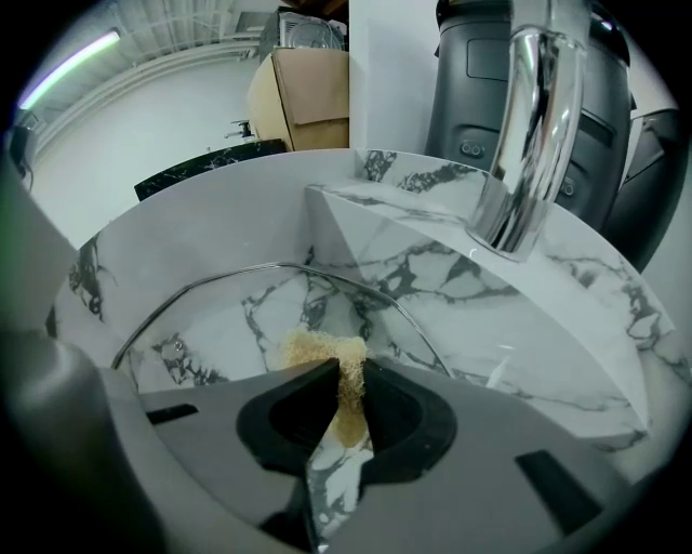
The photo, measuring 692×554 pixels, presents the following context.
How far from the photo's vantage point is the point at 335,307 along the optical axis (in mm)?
209

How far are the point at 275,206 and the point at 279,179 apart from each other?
3.1 centimetres

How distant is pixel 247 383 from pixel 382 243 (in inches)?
4.89

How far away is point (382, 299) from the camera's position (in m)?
0.155

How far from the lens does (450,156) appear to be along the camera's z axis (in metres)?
0.331

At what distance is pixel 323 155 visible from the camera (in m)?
0.171

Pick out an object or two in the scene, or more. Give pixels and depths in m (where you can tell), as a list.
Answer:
- chrome faucet (524, 119)
- tan scrub sponge (325, 348): 0.107 m

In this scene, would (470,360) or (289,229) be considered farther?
(289,229)

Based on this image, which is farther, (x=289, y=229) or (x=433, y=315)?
(x=289, y=229)

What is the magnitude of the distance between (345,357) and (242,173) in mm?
191

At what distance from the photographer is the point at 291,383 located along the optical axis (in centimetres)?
6.8

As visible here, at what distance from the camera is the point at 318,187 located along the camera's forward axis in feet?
0.557

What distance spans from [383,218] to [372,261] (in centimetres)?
4.2

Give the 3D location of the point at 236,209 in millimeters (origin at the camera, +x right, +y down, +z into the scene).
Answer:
(-118, -74, 147)

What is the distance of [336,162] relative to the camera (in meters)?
0.186

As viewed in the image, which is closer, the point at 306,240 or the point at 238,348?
the point at 238,348

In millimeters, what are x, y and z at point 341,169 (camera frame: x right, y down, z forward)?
(-9, -147, 195)

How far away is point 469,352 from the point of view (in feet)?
0.308
